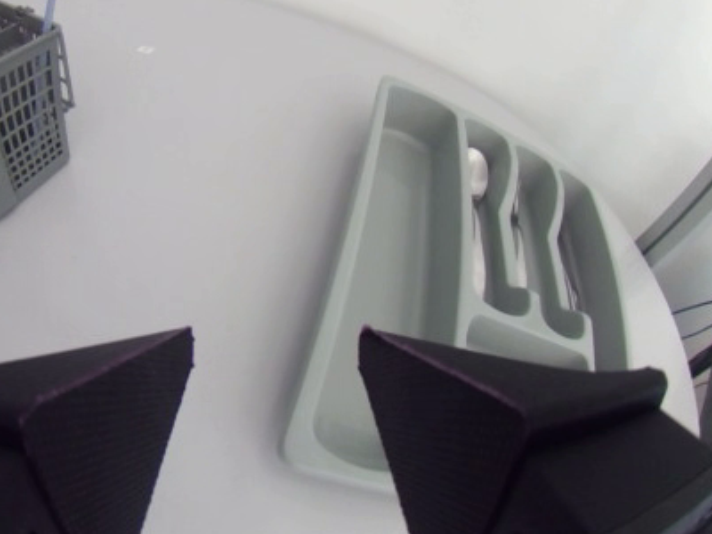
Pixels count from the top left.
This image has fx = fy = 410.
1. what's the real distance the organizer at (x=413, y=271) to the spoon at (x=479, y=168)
Approx. 159mm.
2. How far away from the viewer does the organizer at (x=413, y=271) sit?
Approx. 317mm.
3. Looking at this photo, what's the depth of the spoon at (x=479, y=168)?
Approx. 402mm.
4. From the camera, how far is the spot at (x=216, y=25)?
Approx. 450mm.
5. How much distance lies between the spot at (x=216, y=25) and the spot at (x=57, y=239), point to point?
Approx. 387mm.
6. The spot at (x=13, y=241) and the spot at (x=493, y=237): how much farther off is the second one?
Approx. 161mm.
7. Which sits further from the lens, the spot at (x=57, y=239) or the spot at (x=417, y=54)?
The spot at (x=417, y=54).
